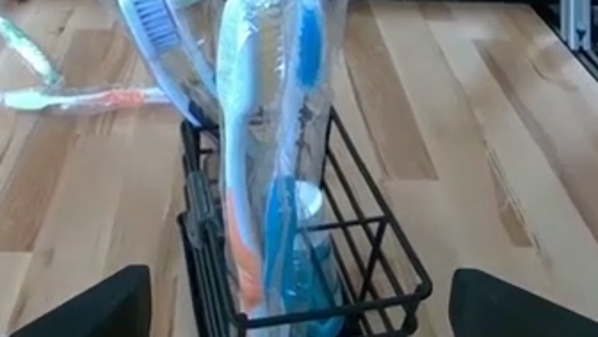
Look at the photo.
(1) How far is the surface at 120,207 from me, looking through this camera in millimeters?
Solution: 368 mm
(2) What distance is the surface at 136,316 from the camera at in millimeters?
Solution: 91 mm
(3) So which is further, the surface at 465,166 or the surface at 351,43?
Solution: the surface at 351,43
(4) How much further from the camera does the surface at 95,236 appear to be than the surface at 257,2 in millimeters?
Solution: 195 mm
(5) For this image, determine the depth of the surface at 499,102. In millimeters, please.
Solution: 507 mm
